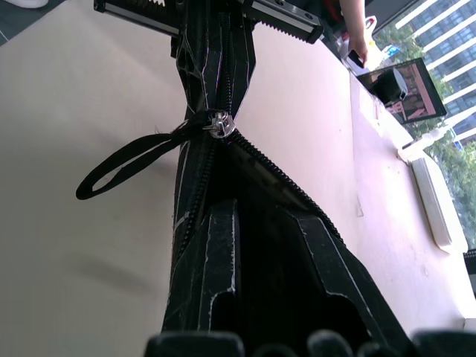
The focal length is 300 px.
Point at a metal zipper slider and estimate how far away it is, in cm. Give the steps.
Position in the image: (222, 126)
Opposite edges: (211, 135), (229, 114)
Size in pixels = √((229 − 211)² + (135 − 114)²) = 28 px
Actual size ≈ 1.0 cm
Distance = focal length × actual size / size in pixels = 300 × 1.0 / 28 = 10.7 cm
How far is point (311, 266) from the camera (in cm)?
6.1
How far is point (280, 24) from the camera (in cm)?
16.7
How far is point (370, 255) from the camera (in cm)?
36.1
